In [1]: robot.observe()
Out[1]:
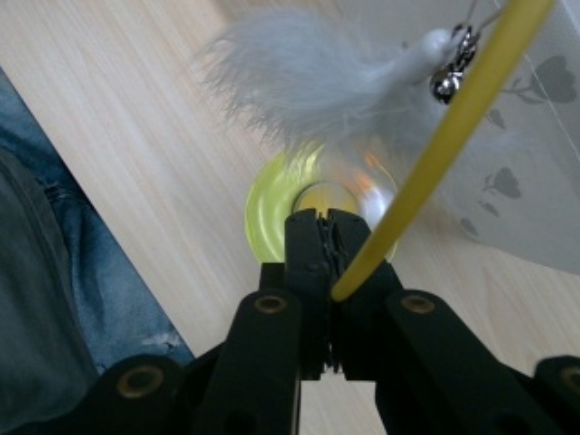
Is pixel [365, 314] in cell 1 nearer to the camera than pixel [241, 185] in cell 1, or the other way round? pixel [365, 314] in cell 1
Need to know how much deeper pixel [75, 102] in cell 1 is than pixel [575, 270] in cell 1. 123 mm
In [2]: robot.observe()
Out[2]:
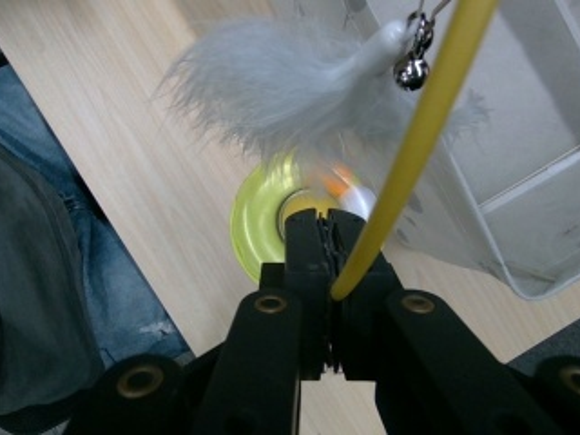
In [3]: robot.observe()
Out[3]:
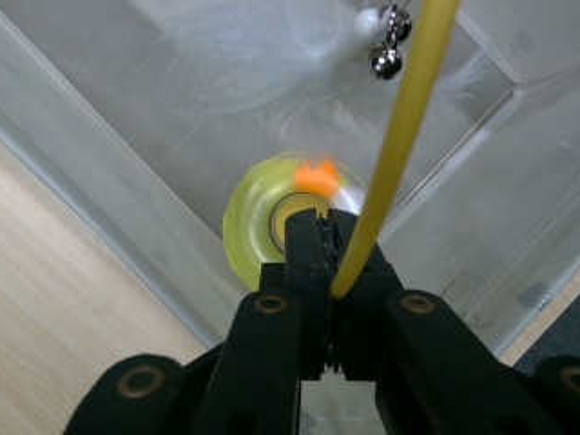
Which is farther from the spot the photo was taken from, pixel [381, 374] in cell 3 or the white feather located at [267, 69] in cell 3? the white feather located at [267, 69] in cell 3
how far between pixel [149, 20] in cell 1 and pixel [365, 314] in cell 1 337 mm
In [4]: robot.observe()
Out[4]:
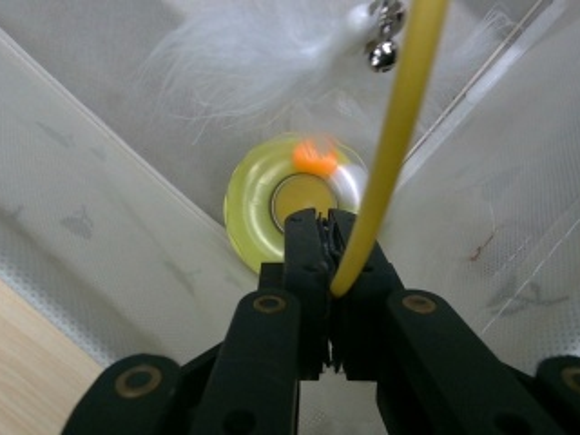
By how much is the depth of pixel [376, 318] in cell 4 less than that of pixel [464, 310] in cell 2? 358 mm
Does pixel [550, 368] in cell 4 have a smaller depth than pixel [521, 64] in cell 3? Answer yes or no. yes
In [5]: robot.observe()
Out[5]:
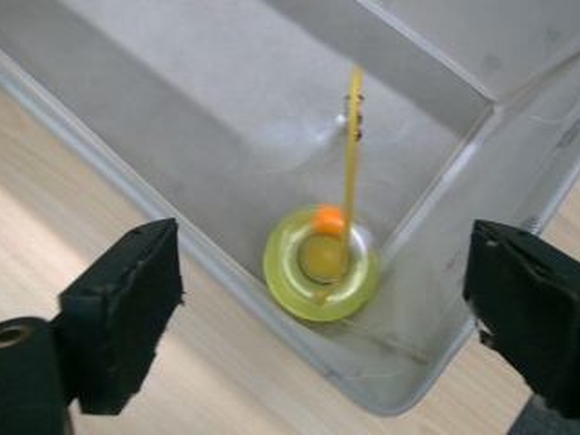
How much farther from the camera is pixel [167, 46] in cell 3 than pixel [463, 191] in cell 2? 84 mm
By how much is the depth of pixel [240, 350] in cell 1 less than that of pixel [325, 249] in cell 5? 242 mm
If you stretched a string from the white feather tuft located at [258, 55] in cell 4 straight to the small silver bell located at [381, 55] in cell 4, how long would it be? 80 mm
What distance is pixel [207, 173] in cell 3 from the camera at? 319 mm
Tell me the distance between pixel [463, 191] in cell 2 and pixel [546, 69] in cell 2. 297 mm
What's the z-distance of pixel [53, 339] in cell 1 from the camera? 366 mm
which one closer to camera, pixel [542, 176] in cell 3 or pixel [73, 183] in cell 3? pixel [73, 183] in cell 3
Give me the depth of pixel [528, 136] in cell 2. 427 mm
